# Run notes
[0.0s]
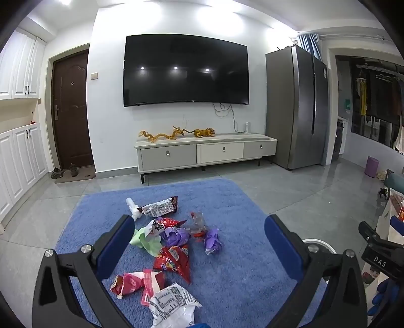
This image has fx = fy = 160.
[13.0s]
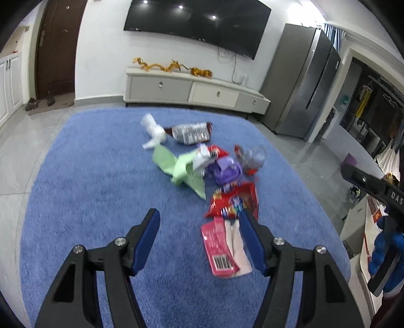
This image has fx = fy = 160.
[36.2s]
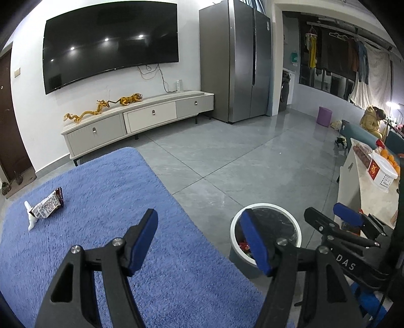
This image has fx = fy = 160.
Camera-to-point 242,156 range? Its depth is about 1.29 meters.
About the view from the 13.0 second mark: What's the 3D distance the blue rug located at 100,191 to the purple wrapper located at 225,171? About 0.19 meters.
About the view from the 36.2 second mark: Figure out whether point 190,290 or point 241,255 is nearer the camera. That's point 190,290.
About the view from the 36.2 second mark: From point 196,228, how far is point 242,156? I get 1.14 meters.
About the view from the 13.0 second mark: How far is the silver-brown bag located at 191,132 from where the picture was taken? The camera is 0.30 meters from the silver-brown bag located at 191,132.
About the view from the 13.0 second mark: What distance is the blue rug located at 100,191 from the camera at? Approximately 0.19 meters.
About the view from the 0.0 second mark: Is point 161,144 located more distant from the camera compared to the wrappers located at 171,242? yes
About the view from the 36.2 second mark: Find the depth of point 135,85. The depth is 1.44 meters.
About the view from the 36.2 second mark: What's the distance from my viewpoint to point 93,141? Maybe 1.19 meters.
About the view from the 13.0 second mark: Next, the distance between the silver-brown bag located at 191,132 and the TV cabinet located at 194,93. That's roughly 1.34 meters.
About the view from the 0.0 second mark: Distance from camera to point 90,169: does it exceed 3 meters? no
